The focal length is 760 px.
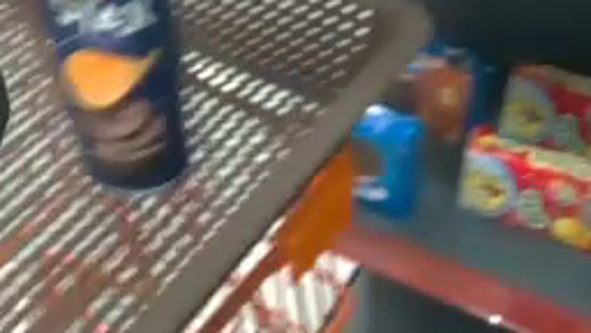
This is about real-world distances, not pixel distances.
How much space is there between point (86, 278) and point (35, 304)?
0.03 meters

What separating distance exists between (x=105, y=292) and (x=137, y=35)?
0.458 ft

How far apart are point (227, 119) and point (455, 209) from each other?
39.2 cm

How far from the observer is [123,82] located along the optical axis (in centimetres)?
35.5

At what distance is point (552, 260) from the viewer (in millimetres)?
761

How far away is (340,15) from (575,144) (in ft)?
1.43

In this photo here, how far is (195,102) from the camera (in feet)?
1.59

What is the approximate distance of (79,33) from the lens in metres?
0.33

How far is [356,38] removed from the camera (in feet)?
1.45

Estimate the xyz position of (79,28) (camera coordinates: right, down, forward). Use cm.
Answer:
(-9.7, -6.2, 33.0)

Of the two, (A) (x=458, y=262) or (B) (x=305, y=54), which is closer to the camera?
(B) (x=305, y=54)

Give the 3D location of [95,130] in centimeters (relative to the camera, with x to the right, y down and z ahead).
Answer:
(-10.1, -1.8, 37.5)

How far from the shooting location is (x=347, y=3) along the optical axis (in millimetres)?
438

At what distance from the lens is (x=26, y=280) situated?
15.58 inches

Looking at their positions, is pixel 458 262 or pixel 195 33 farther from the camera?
pixel 458 262

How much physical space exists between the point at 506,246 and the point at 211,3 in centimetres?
43.3

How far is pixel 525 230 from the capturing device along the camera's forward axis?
2.560ft

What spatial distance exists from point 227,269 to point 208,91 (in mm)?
191

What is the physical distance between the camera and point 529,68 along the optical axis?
0.77m

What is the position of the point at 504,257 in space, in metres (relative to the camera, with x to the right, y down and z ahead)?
(0.203, 0.089, 0.763)
